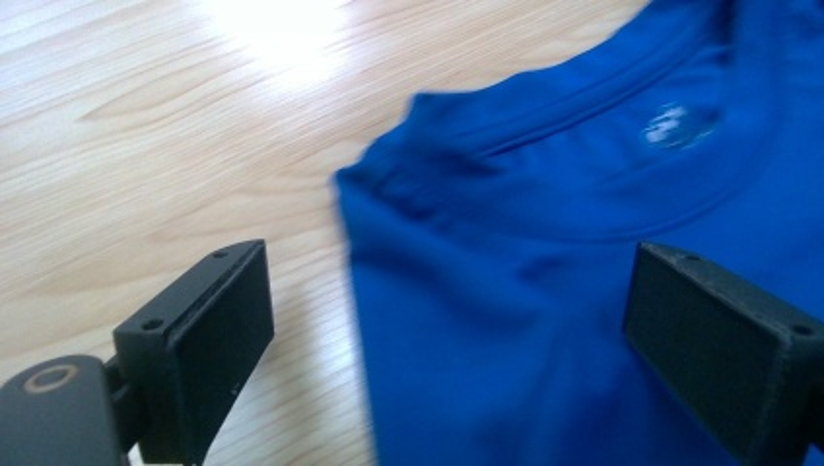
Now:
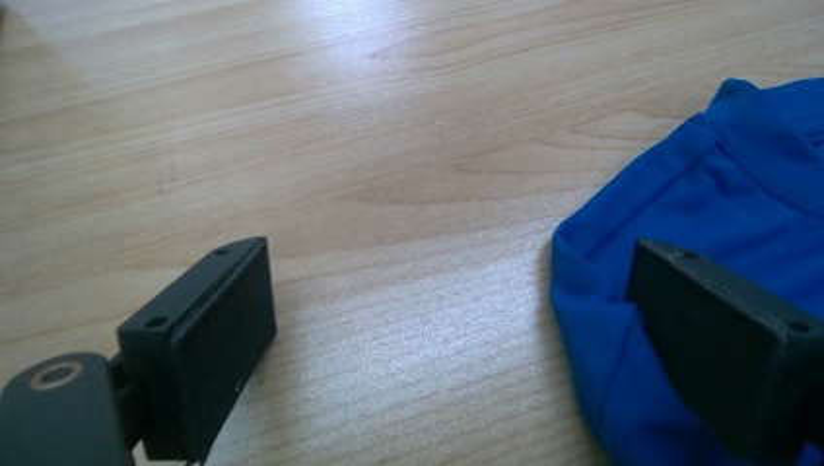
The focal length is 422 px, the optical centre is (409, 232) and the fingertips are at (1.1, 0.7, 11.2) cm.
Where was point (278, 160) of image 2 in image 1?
out of view
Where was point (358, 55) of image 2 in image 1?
[68, 120]
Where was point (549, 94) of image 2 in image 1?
[264, 134]
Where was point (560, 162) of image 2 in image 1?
[265, 211]
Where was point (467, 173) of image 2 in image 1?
[163, 242]
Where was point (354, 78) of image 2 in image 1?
[61, 148]
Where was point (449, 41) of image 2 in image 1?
[168, 89]
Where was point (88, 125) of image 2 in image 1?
out of view
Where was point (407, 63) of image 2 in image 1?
[120, 121]
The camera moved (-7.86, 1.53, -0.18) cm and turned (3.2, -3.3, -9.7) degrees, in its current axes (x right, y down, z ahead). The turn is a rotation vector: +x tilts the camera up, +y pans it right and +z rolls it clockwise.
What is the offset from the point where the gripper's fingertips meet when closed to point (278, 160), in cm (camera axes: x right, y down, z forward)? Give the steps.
In image 1: out of view, so can't triangulate
Depth by eye ≈ 12.4 cm
Right of the camera = (x - centre x) * depth / focal length = (278 - 409) * 12.4 / 422 = -3.8 cm
Down from the camera = (y - centre y) * depth / focal length = (160 - 232) * 12.4 / 422 = -2.1 cm
Offset = (right, down, depth) - fingertips = (-3.8, -2.1, 12.4) - (1.1, 0.7, 11.2) = (-4.9, -2.8, 1.2) cm
Between the fingers? no
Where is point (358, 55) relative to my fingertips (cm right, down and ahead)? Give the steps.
In image 1: (68, 120)
Lens distortion: small
With the camera's turn undone = (68, 120) rotated by (-3.2, 3.3, 9.7) degrees = (131, 98)
Parallax in x = 131 - 358 = -227 px
Pixels from centre = 131 - 409 = -278 px
Depth = (focal length * move right - pixels from centre * move ahead) / parallax = (422 * (-7.86) - (-278) * (-0.18)) / (-227) = (-3316.92 - 50.04) / (-227) = -3366.96 / (-227) = 14.8 cm
Right of the camera = (x - centre x) * depth / focal length = (358 - 409) * 14.8 / 422 = -1.8 cm
Down from the camera = (y - centre y) * depth / focal length = (55 - 232) * 14.8 / 422 = -6.2 cm
Offset = (right, down, depth) - fingertips = (-1.8, -6.2, 14.8) - (1.1, 0.7, 11.2) = (-2.9, -6.9, 3.6) cm
Between the fingers? no
